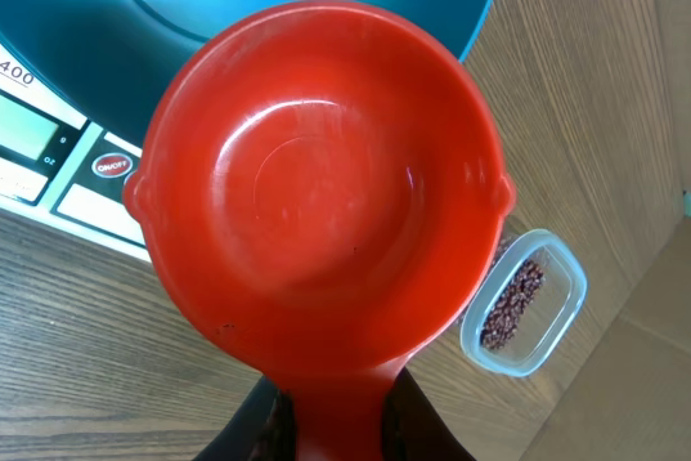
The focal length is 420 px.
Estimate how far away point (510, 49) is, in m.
0.324
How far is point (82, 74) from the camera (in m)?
0.122
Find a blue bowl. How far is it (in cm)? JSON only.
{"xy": [104, 48], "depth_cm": 14.4}
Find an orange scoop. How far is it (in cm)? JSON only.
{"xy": [322, 191], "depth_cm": 9.9}
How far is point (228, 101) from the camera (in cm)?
8.7
